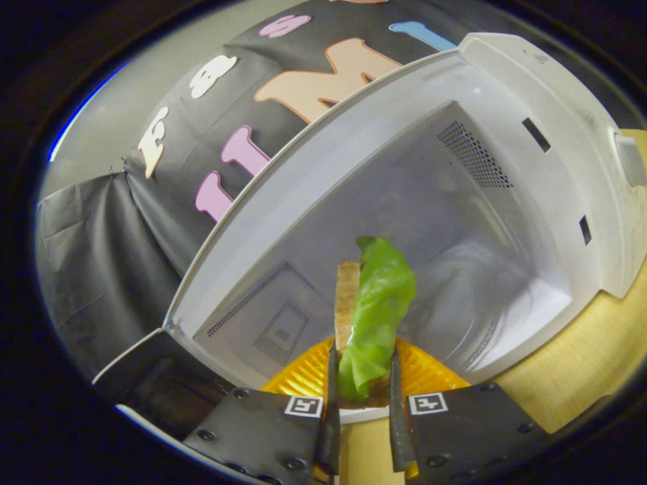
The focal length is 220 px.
1. depth from camera for the food at x=373, y=316
Tell me briefly.
About 0.102 m.
2. How far is the food at x=373, y=316 away from the spot at x=332, y=368? Tell me briefly.
It comes to 0.038 m.
3. Looking at this photo, what's the depth of the spot at x=495, y=352? Tell me briefly.
Around 0.110 m.
4. Report the depth difference of the spot at x=513, y=245 with respect to the spot at x=233, y=250. Tell me briefly.
0.030 m, approximately.
5. For the spot at x=477, y=343 and the spot at x=332, y=368, which is farther from the camera? Tell me briefly.
Farther: the spot at x=477, y=343
6. Report the depth value at the spot at x=423, y=103. Tell me briefly.
I'd estimate 0.068 m.
7. What's the distance to the spot at x=320, y=147 from the camera position? Tell me briefly.
It's about 0.084 m away.
